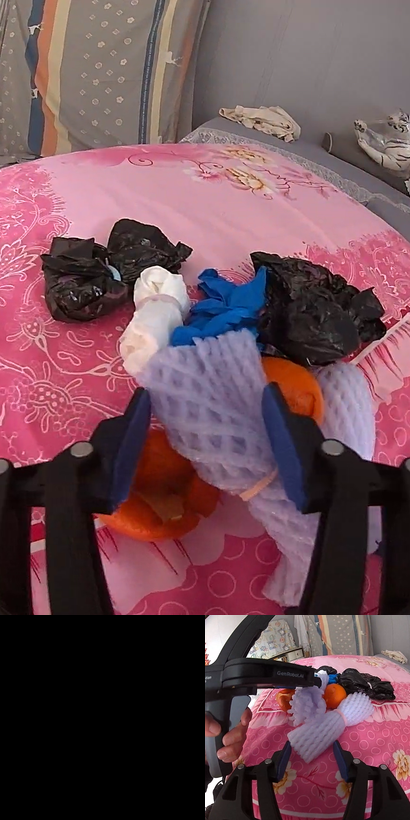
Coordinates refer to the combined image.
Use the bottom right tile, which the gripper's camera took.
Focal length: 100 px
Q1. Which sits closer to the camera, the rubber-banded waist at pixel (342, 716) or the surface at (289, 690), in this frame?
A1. the rubber-banded waist at pixel (342, 716)

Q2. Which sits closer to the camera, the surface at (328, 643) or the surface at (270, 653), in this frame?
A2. the surface at (328, 643)

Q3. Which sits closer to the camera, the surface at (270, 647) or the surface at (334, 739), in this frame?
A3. the surface at (334, 739)

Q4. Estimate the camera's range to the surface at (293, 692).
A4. about 0.190 metres

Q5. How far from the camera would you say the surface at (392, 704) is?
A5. about 0.160 metres

